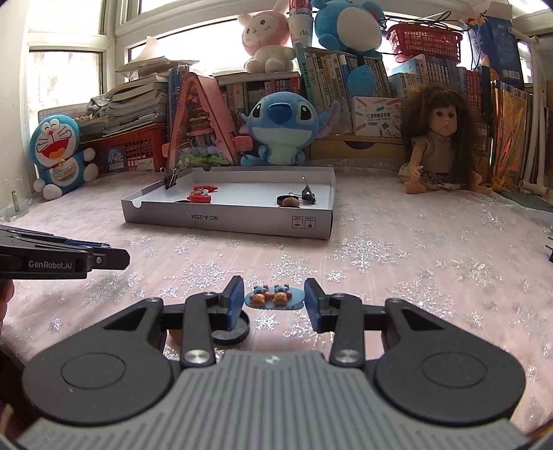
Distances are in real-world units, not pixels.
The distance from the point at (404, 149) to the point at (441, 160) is 108 mm.
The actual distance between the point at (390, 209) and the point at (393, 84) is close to 405 mm.
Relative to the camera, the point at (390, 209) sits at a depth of 356 mm.
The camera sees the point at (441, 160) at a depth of 439 mm.
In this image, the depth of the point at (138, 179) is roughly 591 mm.
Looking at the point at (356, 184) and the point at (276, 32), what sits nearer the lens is the point at (356, 184).
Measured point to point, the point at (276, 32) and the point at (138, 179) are 547 mm apart.
